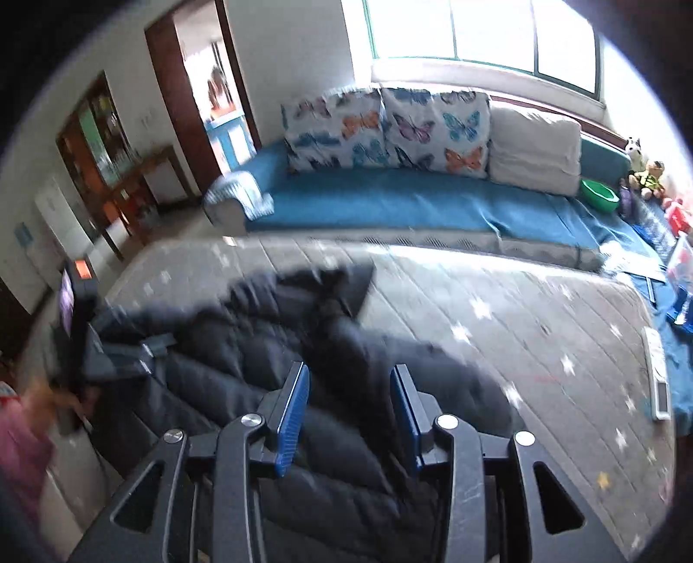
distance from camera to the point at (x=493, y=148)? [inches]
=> 40.4 inches
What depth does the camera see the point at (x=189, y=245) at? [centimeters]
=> 51.4 centimeters
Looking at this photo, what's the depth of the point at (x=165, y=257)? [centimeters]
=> 50.6 centimeters
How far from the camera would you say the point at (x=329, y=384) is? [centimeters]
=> 23.9 centimeters
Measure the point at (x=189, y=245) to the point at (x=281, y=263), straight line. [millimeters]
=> 270 millimeters
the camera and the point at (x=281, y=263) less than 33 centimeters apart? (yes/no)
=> no
